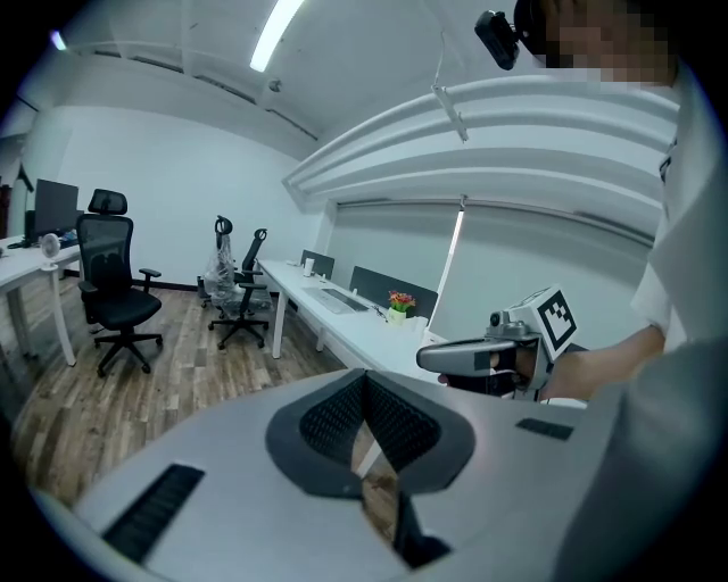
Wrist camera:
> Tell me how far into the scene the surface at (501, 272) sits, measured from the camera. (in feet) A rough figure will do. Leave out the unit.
3
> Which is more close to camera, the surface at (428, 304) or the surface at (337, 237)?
surface at (428, 304)
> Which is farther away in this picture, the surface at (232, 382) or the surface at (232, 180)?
surface at (232, 180)
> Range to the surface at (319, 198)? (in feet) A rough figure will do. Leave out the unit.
8
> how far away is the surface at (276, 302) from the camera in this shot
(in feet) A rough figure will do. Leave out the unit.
9
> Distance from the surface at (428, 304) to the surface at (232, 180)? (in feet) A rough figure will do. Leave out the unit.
10
